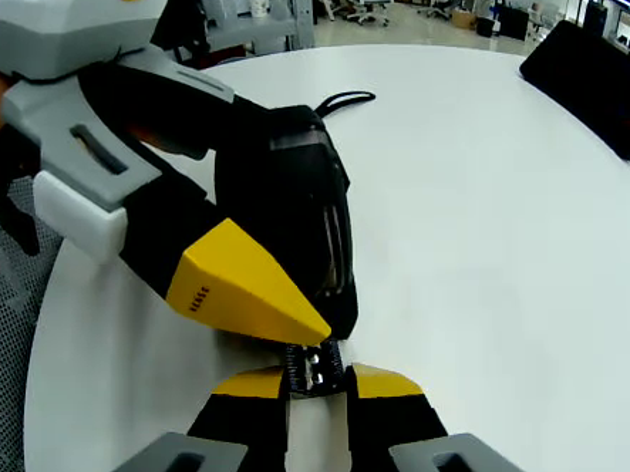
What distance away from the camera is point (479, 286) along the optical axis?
0.475 feet

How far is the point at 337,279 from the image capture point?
10.2 centimetres

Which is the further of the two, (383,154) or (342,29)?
(342,29)

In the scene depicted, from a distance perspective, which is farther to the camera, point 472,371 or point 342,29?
point 342,29

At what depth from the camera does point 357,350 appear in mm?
131

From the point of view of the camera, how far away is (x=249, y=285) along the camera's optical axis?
0.079m

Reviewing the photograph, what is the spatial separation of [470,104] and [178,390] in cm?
34.9

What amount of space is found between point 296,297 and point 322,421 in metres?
0.065

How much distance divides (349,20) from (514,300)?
427.8 cm

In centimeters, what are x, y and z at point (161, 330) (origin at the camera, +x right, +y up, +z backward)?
(-8.1, -5.1, -14.0)

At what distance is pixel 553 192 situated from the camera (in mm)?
185

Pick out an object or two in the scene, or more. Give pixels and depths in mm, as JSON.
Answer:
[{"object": "blade", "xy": [313, 361], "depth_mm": 114}]

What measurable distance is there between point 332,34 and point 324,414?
11.766ft

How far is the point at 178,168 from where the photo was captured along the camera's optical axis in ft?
0.755

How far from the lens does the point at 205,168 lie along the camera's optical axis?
0.224 metres

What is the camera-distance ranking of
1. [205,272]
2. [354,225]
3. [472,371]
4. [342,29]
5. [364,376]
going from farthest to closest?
[342,29]
[354,225]
[472,371]
[364,376]
[205,272]

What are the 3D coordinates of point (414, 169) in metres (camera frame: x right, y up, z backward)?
(0.072, 0.047, -0.205)

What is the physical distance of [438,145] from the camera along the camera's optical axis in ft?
0.734
